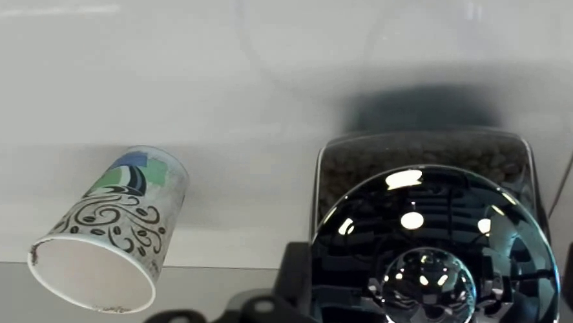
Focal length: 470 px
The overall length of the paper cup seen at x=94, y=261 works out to 5.2 inches.
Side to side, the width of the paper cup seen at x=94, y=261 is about 3.0 inches.
